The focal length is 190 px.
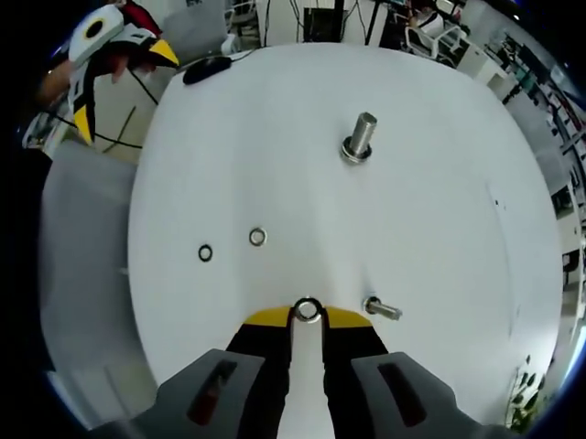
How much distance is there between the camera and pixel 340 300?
0.583 ft

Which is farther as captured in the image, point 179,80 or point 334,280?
point 179,80

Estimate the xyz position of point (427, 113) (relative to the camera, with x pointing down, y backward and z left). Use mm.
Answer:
(-199, -253, -228)

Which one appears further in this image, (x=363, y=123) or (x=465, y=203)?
(x=465, y=203)

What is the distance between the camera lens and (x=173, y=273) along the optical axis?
0.603ft

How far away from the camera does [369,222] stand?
0.199 metres

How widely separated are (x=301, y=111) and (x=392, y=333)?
0.303 m

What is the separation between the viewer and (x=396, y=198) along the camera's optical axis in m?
0.207

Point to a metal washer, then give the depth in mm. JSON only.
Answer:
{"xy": [307, 310], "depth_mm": 119}

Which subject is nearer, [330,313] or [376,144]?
[330,313]

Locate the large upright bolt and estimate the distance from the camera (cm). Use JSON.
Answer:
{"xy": [358, 137], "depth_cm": 18.0}

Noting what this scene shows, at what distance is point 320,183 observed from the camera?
0.693 feet

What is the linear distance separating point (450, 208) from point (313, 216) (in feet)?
0.620

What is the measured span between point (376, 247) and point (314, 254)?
0.217 feet

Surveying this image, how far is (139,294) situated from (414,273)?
0.335 metres

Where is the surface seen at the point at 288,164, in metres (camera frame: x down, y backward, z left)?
(-0.069, -0.218, 0.013)

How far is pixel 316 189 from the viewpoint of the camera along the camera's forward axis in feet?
0.685

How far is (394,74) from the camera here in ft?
0.939

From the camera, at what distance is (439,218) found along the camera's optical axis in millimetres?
200

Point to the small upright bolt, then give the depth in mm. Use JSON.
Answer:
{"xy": [381, 308], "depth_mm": 150}
